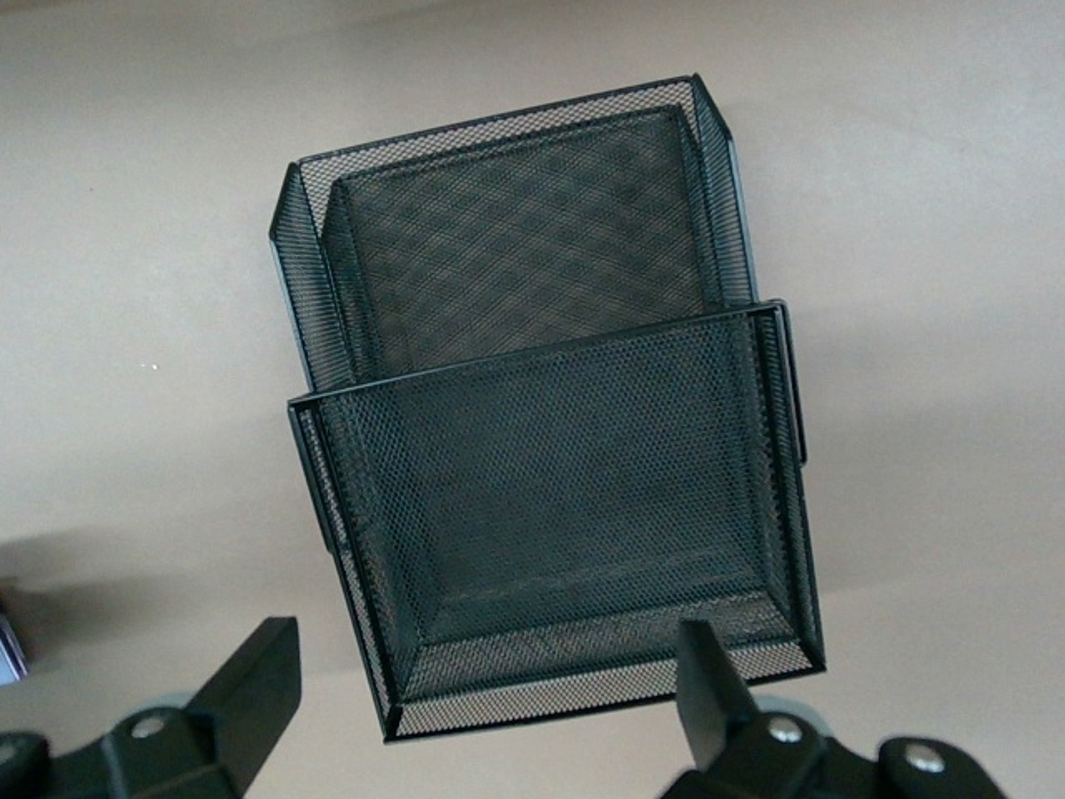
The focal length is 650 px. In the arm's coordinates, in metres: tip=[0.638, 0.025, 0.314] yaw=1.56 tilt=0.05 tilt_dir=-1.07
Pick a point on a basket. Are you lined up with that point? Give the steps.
Basket: pixel (530, 508)
Spot straight below the gripper: (536, 423)
Error right in the picture ≈ -0.005 m
Error up in the picture ≈ -0.065 m
Picture right, in the arm's axes = (cos(yaw), sin(yaw)) = (cos(1.56), sin(1.56)) = (0.011, 1.000)
Picture up, in the arm's axes = (-sin(yaw), cos(yaw)) = (-1.000, 0.011)
Move = error right × picture right + error up × picture up = -0.005 × (0.011, 1.000) + (-0.065) × (-1.000, 0.011) = (0.065, -0.006) m
Goal = tip + move = (0.638, 0.025) + (0.065, -0.006) = (0.703, 0.019) m
Length of the move = √(0.065² + (-0.006)²) = 0.065 m
Lined up (within 0.02 m)? 0.065 ≥ 0.02, so no
